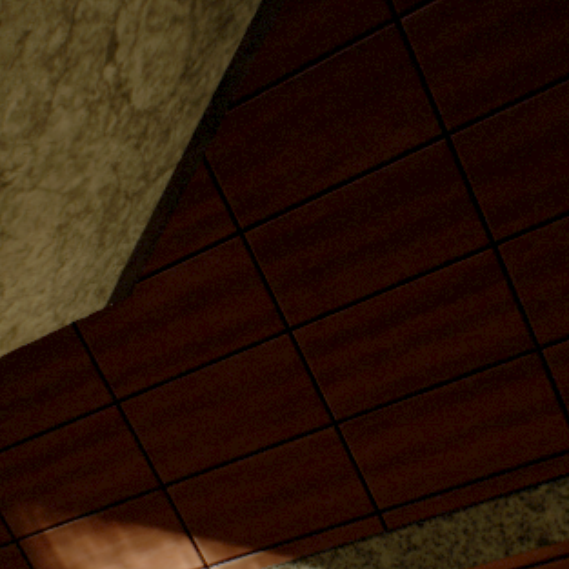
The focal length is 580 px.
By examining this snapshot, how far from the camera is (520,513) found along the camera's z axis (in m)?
2.58

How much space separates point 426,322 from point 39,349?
77.1 inches

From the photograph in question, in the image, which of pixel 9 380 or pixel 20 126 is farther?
pixel 9 380

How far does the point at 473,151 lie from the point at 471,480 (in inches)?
59.4

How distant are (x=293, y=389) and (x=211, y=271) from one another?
68 cm

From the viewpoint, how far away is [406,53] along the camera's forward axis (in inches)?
90.7

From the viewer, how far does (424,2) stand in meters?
2.24

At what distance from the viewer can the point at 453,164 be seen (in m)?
2.35

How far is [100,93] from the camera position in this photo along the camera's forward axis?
169cm

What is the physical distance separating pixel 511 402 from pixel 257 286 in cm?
127

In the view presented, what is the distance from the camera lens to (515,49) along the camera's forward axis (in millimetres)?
2182

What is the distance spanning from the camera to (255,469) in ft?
9.68

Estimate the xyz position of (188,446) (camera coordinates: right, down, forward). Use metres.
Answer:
(-0.46, 0.81, 3.03)

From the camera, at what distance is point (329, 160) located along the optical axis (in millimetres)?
2492

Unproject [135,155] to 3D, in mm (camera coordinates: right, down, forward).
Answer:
(-501, -448, 2090)

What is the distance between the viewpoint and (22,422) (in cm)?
327

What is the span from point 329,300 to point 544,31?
141 centimetres

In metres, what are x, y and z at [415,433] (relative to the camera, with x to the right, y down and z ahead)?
(0.62, 0.70, 2.67)

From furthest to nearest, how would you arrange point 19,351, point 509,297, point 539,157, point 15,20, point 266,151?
1. point 19,351
2. point 266,151
3. point 509,297
4. point 539,157
5. point 15,20

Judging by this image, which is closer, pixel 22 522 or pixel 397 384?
pixel 397 384

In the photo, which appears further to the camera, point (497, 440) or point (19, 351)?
point (19, 351)

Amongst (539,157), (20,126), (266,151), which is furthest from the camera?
(266,151)

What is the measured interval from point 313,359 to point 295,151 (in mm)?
949
